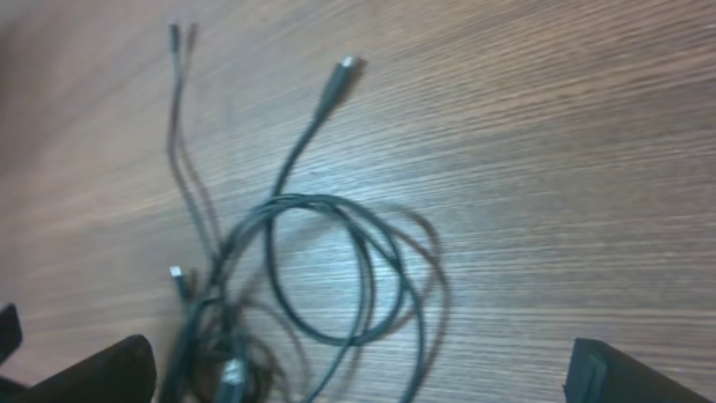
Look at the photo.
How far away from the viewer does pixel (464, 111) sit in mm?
211 millimetres.
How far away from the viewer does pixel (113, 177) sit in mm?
409 millimetres.
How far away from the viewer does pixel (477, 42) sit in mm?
214 millimetres.
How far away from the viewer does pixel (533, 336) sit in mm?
177 millimetres.
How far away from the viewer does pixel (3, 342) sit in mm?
275 millimetres.
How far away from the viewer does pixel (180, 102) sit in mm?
362 millimetres.
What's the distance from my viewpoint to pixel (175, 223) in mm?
337 millimetres.
